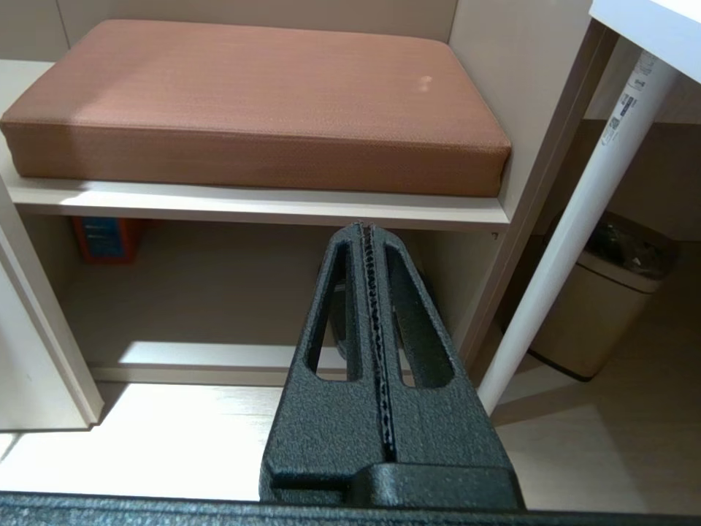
<question>How far would I have to move to get from the bin at x=600, y=291 to the spot at x=475, y=40 in a straight line, in millimetres?</question>
<answer>496</answer>
<question>The spot at x=458, y=258 — depth, in millimetres?</question>
<answer>869</answer>
<question>When you look at this picture and think about how far things are from the camera, which would you say is nearer, the spot at x=347, y=49 or the spot at x=458, y=201?</question>
<answer>spot at x=458, y=201</answer>
<question>I want the one farther from the camera, the bin at x=600, y=291 or the spot at x=36, y=289.</question>
<answer>bin at x=600, y=291</answer>
<question>how far away is the spot at x=274, y=339 from the camera in this shot
(in millimetres)</question>
<answer>918</answer>
<question>What's the depth to the spot at x=517, y=126, in millimetres?</question>
<answer>653</answer>
<question>What's the length of the vector from the spot at x=517, y=126 to the spot at x=274, y=339, in millimetres?</question>
<answer>570</answer>
<question>Tell me the distance from the camera to the spot at x=475, y=40. (in millimetres)</question>
<answer>825</answer>
